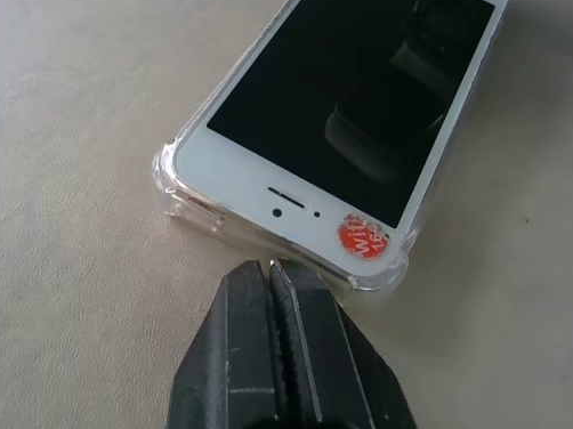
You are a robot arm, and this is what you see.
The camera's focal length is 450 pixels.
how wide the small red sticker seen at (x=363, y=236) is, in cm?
Close to 1.2 cm.

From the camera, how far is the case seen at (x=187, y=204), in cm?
Maybe 10.3 cm.

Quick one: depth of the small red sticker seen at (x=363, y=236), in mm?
105 mm from the camera.

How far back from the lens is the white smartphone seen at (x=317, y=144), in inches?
It's 4.5 in away.

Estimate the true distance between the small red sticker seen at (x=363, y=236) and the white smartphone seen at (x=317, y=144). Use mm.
About 27 mm.

